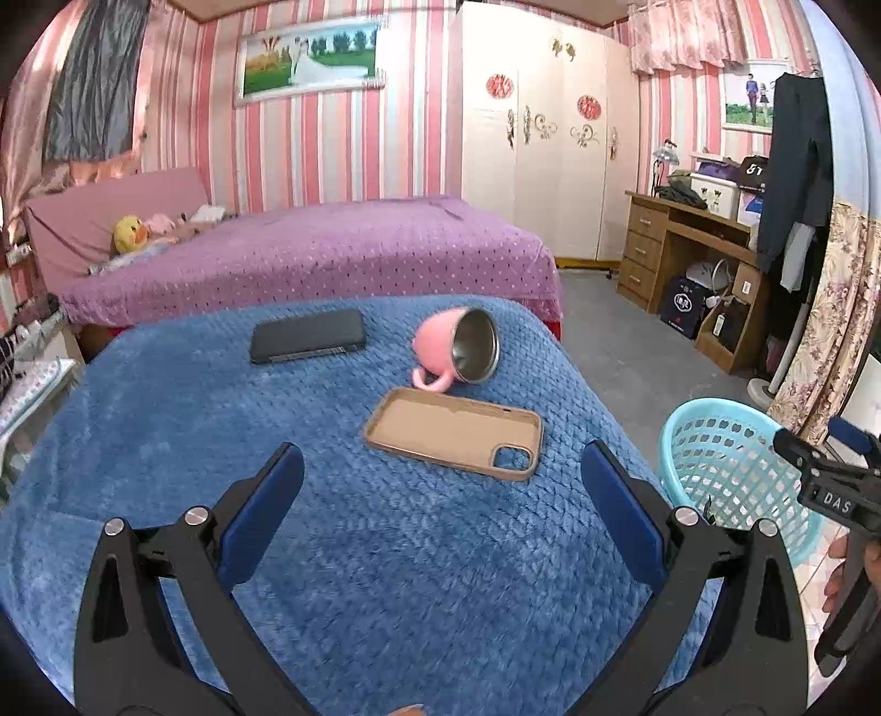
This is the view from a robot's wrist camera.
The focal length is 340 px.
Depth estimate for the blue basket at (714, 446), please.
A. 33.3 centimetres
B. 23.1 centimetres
A. 33.3 centimetres

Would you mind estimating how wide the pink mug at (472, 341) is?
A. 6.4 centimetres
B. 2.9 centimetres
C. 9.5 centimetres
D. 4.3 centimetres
C. 9.5 centimetres

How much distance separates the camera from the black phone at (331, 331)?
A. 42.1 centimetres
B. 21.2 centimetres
A. 42.1 centimetres

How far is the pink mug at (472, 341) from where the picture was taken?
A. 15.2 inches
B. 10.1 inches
A. 15.2 inches

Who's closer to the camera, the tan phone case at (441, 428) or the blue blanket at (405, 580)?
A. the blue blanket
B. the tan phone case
A. the blue blanket

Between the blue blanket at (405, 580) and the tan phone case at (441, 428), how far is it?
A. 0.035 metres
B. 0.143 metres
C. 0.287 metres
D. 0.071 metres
B. 0.143 metres

